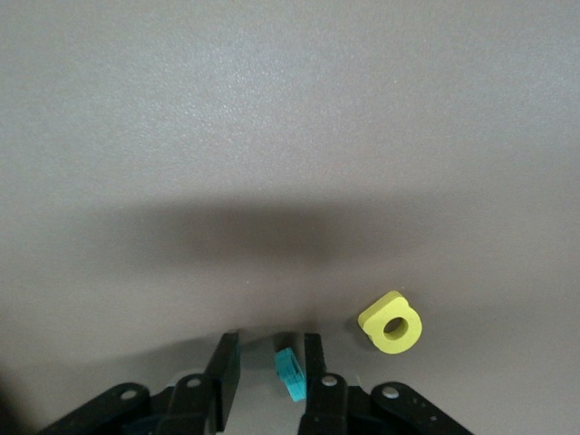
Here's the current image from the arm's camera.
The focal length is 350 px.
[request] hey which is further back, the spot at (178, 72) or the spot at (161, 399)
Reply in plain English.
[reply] Looks like the spot at (178, 72).
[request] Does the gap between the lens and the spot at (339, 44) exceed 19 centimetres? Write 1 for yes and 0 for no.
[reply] 0
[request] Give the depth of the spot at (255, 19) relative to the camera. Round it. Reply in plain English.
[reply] It's roughly 14 centimetres from the lens.
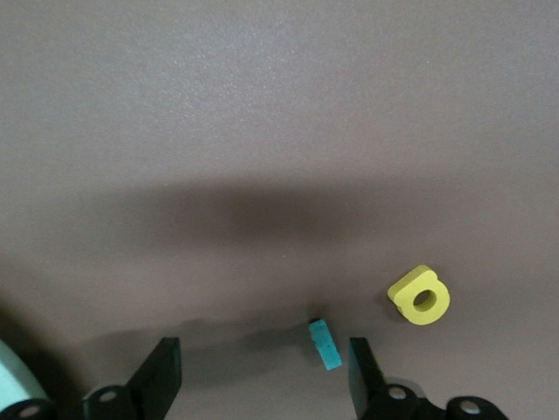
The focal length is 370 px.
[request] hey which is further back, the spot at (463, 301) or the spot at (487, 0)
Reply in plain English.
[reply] Looks like the spot at (463, 301).
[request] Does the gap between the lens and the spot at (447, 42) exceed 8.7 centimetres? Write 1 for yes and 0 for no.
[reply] 1
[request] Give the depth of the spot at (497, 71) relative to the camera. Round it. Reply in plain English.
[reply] It's roughly 16 centimetres from the lens.
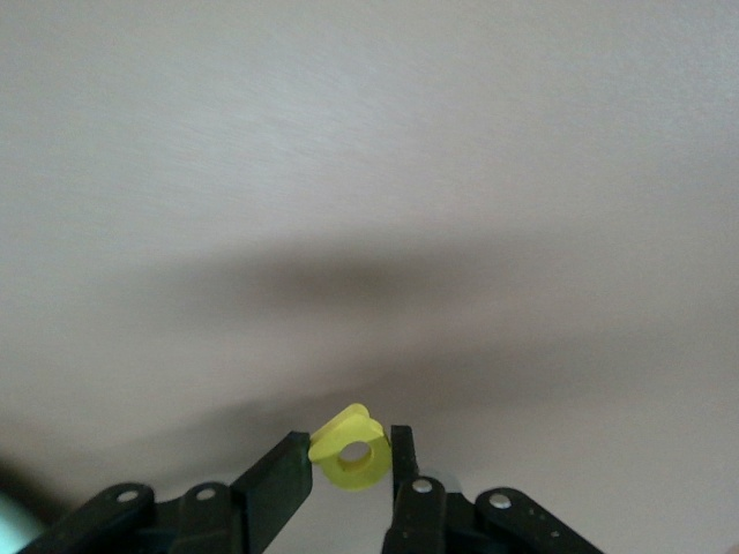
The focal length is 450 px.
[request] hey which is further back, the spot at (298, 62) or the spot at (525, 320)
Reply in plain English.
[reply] Looks like the spot at (525, 320).
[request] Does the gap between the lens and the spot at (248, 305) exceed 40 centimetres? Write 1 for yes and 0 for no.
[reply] 0
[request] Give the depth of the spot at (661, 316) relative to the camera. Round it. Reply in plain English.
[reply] It's roughly 21 centimetres from the lens.
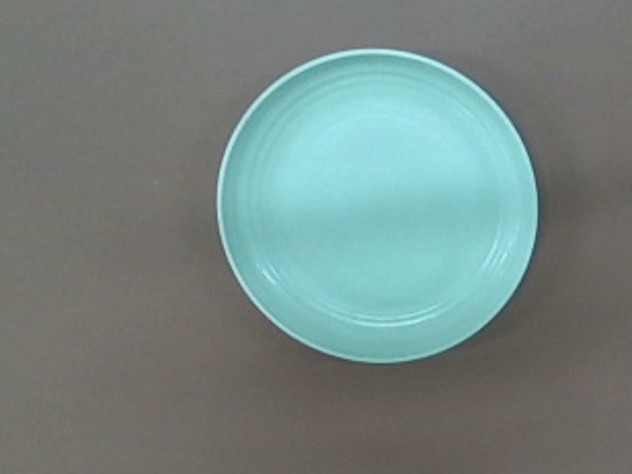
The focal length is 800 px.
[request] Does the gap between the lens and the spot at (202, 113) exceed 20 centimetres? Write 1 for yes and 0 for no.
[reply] 1
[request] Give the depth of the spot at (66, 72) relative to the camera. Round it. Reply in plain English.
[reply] It's roughly 53 centimetres from the lens.
